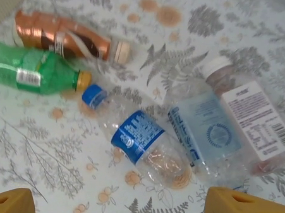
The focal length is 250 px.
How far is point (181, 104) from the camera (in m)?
0.30
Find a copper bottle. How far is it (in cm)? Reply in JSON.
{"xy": [70, 37], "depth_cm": 33.9}
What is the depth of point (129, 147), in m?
0.29
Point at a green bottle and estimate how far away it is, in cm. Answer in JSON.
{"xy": [19, 69], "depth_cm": 31.5}
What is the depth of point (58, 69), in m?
0.33
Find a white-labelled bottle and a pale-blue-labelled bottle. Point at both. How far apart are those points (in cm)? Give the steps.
White-labelled bottle: pixel (253, 123), depth ≈ 30.2 cm
Pale-blue-labelled bottle: pixel (207, 136), depth ≈ 28.5 cm
Gap in the image plane ≈ 6.4 cm
Depth gap = 30.2 − 28.5 = 1.7 cm
Distance = √(gap in the image plane² + depth gap²) = √(6.4² + 1.7²) = 6.6 cm
